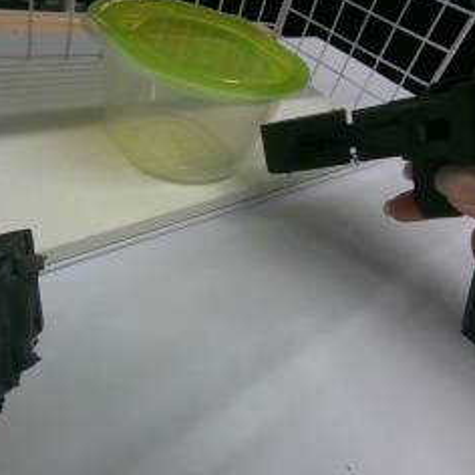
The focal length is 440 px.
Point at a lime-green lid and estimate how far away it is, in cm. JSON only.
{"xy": [192, 47], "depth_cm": 23.6}
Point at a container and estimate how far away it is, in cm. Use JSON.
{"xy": [200, 73], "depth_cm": 18.3}
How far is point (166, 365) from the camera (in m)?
0.164
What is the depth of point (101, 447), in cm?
13.6
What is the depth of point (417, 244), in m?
0.276
